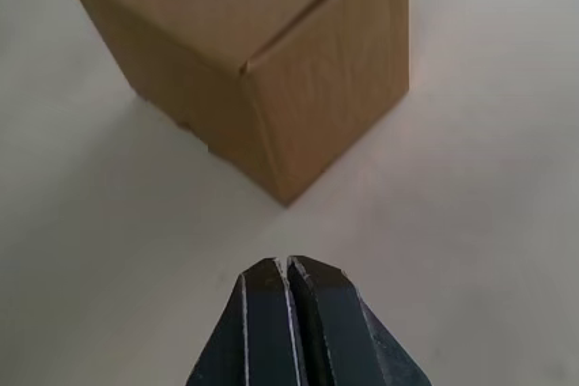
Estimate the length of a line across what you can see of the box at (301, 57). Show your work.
Physical size ≈ 11.0 cm
Edge pixels: (116, 57), (407, 57)
Size in the image = 407 − 116 = 291 px
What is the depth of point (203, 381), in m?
0.07
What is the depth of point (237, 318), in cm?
7.4
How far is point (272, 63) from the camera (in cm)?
14.1
